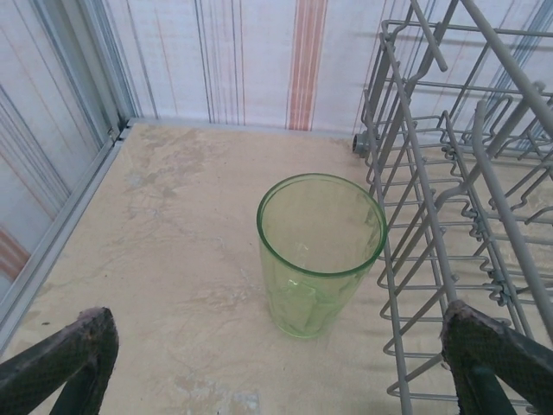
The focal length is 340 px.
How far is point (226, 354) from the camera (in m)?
0.295
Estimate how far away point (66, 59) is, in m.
0.426
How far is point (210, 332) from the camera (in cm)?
30.6
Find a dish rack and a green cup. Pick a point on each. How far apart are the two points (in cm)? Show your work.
Dish rack: pixel (465, 209), depth ≈ 35.7 cm
Green cup: pixel (321, 226), depth ≈ 26.8 cm
Difference across the image ≈ 16.7 cm
Depth difference = 35.7 − 26.8 = 8.9 cm
Total distance = √(difference across the image² + depth difference²) = √(16.7² + 8.9²) = 18.9 cm
